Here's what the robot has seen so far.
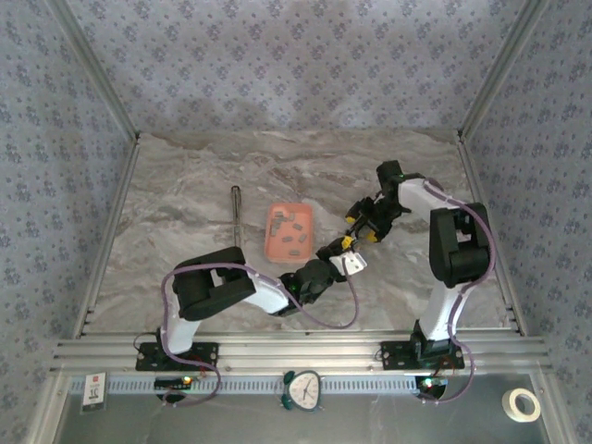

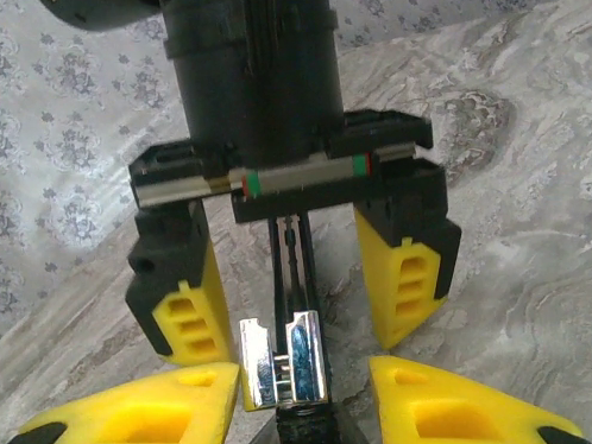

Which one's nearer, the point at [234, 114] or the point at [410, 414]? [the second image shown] The point at [410, 414] is closest.
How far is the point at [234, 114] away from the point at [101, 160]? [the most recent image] The distance is about 47.4 cm.
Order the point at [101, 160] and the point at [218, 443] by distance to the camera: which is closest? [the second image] It looks like the point at [218, 443] is nearer.
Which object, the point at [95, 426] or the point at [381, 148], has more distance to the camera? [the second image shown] The more distant is the point at [381, 148].
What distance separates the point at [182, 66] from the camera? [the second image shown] Somewhere near 14.8 cm.
